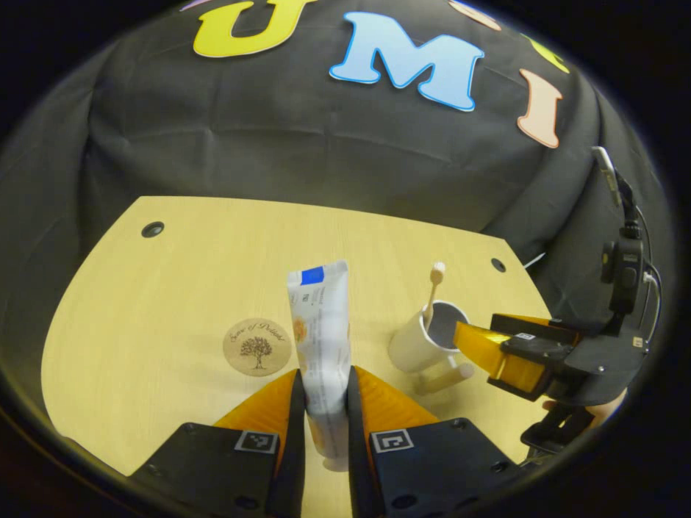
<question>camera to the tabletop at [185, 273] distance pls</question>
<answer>approximately 0.376 m</answer>
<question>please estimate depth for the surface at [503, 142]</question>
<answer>approximately 0.539 m</answer>
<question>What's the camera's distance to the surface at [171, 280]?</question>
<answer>approximately 0.356 m</answer>
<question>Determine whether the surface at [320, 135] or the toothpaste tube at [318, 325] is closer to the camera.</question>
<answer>the toothpaste tube at [318, 325]</answer>
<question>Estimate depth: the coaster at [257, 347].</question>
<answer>approximately 0.315 m</answer>
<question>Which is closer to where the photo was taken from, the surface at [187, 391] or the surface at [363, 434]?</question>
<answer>the surface at [363, 434]</answer>
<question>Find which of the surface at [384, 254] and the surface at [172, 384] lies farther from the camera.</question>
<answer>the surface at [384, 254]</answer>
